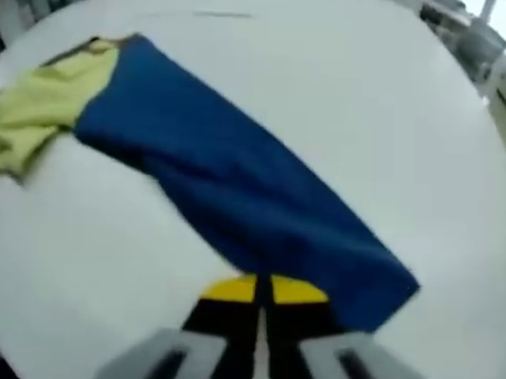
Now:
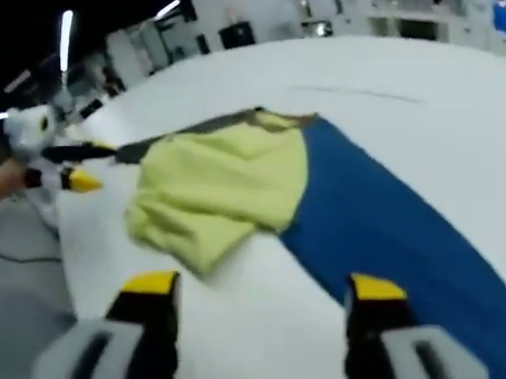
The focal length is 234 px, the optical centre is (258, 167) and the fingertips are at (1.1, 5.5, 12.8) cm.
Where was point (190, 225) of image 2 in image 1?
[10, 139]
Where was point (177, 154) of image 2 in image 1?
[17, 88]
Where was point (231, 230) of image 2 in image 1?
[37, 134]
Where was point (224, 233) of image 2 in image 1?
[32, 138]
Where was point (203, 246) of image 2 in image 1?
[16, 151]
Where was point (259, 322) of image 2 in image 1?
[49, 206]
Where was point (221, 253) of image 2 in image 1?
[28, 154]
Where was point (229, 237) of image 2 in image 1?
[34, 140]
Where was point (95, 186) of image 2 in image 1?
out of view
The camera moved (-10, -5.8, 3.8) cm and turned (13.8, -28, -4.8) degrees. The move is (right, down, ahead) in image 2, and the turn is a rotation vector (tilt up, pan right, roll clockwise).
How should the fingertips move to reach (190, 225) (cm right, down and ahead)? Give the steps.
Match in image 1: (10, 139)
Lens distortion: too large to triangulate
Depth by eye ≈ 21.6 cm
Right of the camera ≈ -6.6 cm
Down from the camera ≈ 5.6 cm
Offset = (right, down, depth) - fingertips = (-6.6, 5.6, 21.6) - (1.1, 5.5, 12.8) = (-7.7, 0.1, 8.8) cm
If I closed now, would that point be between the fingertips? no
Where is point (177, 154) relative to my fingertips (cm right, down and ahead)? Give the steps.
Match in image 1: (17, 88)
Lens distortion: too large to triangulate
Depth by eye ≈ 32.3 cm
Right of the camera ≈ -11.6 cm
Down from the camera ≈ -2.0 cm
Offset = (right, down, depth) - fingertips = (-11.6, -2.0, 32.3) - (1.1, 5.5, 12.8) = (-12.7, -7.5, 19.5) cm
If I closed now, would that point be between the fingertips? no
